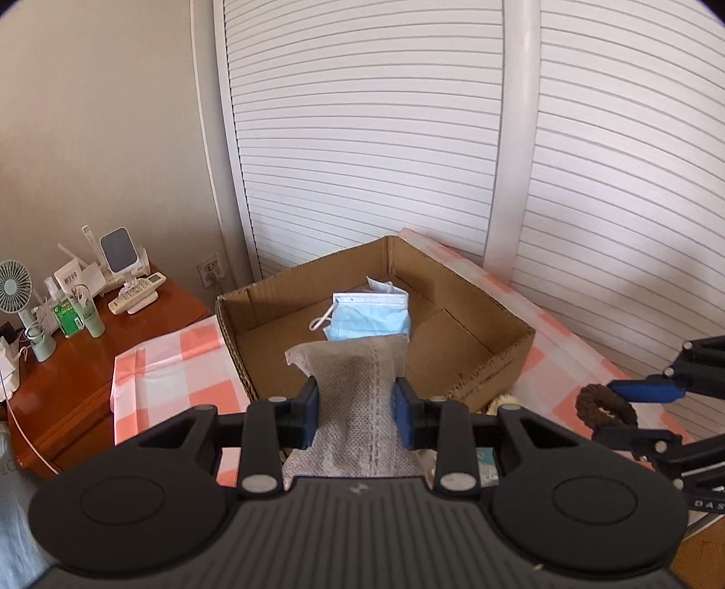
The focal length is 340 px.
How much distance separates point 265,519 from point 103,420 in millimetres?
573

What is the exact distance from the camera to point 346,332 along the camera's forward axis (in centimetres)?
36.4

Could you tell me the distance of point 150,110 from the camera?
24.97 inches

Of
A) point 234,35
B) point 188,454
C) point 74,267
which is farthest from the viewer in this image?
point 234,35

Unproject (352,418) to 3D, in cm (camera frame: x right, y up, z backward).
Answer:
(-0.3, -4.6, -13.1)

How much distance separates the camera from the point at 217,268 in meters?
1.014

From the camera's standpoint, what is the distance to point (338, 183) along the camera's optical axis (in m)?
0.686

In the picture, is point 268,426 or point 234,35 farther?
point 234,35

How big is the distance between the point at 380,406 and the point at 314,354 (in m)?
0.041

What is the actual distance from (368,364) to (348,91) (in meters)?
0.584

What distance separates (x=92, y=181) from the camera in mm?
592

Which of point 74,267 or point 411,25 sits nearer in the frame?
point 411,25

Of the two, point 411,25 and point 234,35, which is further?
point 234,35

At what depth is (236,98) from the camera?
0.727m

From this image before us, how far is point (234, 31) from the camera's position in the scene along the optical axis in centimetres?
60.0

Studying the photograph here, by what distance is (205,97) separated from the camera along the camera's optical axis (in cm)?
73.0

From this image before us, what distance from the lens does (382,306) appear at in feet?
1.171

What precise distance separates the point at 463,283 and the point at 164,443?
1.108ft

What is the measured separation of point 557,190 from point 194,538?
50.2 cm

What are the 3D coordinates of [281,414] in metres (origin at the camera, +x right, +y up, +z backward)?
(-0.024, -0.034, -0.100)

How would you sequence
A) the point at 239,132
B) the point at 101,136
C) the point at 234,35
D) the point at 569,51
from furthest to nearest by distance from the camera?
1. the point at 239,132
2. the point at 234,35
3. the point at 101,136
4. the point at 569,51

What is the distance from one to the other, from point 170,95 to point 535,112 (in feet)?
2.770

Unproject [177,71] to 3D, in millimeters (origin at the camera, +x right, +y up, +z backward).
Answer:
(-477, 614, -636)
